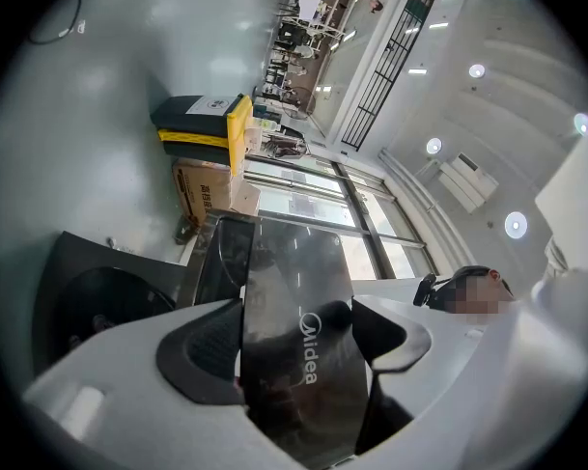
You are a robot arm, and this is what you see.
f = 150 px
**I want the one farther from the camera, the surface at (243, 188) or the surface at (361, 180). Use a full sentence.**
Of the surface at (243, 188) and the surface at (361, 180), the camera is farther from the surface at (361, 180).

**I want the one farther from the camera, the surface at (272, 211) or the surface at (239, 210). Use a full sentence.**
Of the surface at (272, 211) and the surface at (239, 210), the camera is farther from the surface at (272, 211).

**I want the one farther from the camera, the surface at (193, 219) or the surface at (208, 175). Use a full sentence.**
Of the surface at (193, 219) and the surface at (208, 175), the camera is farther from the surface at (193, 219).

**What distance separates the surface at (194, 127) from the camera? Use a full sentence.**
The image puts the surface at (194, 127) at a depth of 0.58 meters.

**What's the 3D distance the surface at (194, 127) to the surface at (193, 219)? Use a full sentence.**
Taking depth into account, the surface at (194, 127) and the surface at (193, 219) are 0.92 meters apart.

